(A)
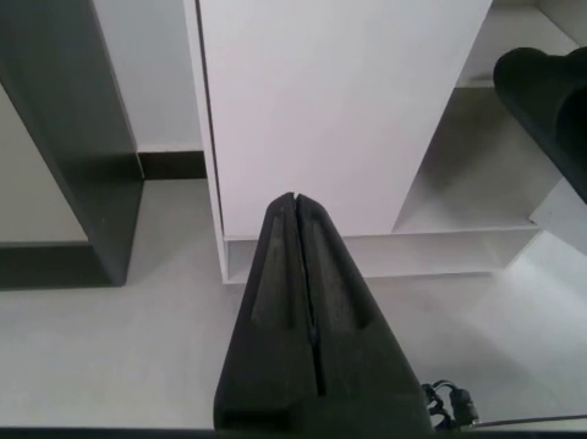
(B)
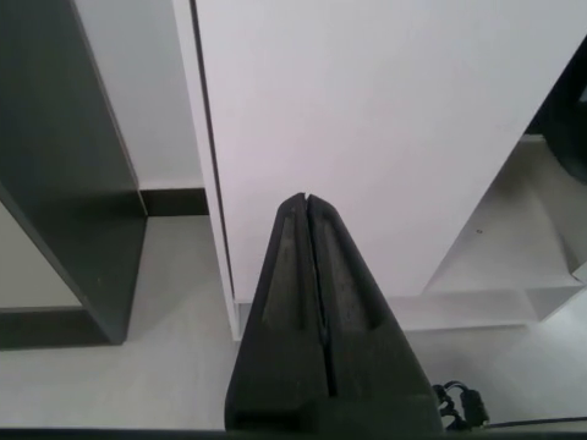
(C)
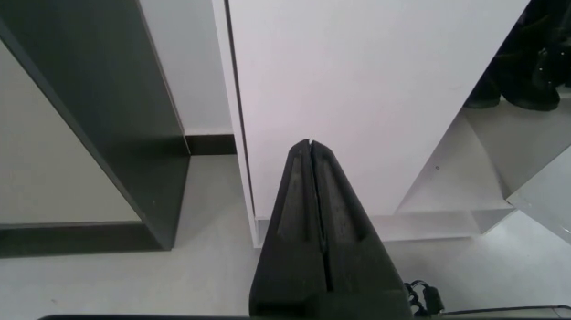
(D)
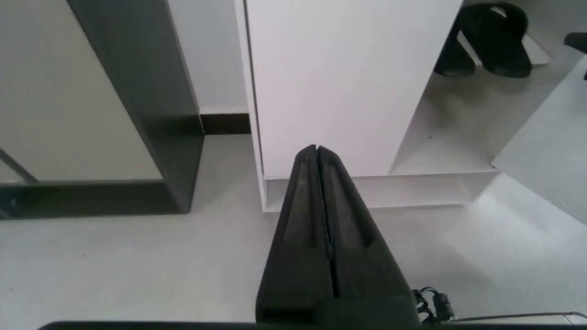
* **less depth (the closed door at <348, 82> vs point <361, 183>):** The closed door at <348, 82>
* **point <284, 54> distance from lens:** 32.5 cm
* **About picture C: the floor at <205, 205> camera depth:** 59.9 cm
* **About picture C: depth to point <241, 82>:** 25.2 cm
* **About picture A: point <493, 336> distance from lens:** 58.4 cm
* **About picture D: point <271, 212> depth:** 60.7 cm
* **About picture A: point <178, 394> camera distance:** 49.3 cm
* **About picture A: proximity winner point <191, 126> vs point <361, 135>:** Point <361, 135>
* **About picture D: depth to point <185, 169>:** 58.2 cm
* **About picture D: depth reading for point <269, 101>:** 37.5 cm
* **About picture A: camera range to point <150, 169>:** 69.7 cm
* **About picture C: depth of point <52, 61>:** 25.3 cm
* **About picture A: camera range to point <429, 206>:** 55.3 cm
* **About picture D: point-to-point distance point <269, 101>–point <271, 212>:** 28.9 cm
